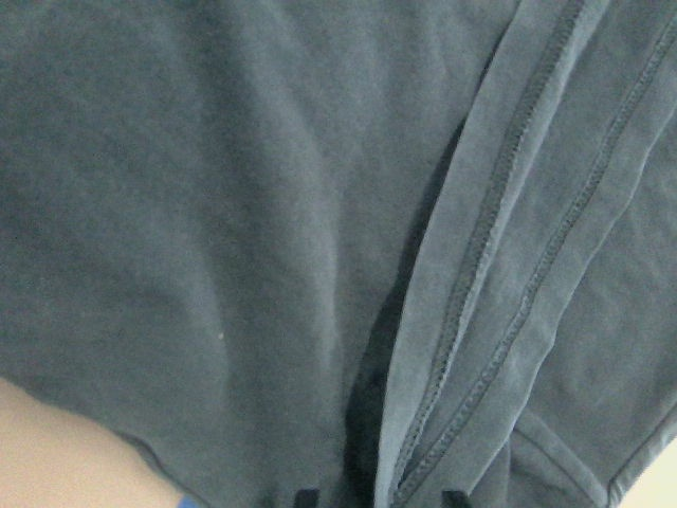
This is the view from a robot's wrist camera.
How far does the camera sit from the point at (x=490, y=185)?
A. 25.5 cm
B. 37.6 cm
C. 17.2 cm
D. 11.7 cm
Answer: C. 17.2 cm
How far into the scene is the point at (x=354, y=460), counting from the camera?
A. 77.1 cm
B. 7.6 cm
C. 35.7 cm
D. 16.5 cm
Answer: D. 16.5 cm
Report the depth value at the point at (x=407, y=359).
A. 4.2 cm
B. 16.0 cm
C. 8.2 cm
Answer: B. 16.0 cm
